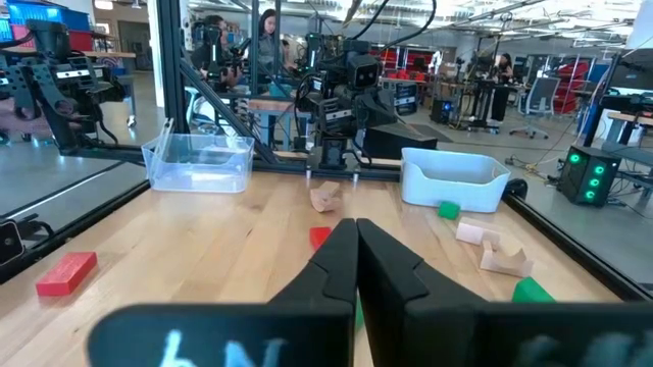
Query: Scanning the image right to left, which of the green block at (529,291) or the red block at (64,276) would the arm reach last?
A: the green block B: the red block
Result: B
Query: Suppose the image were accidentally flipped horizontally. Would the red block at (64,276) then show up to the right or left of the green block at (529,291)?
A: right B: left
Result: A
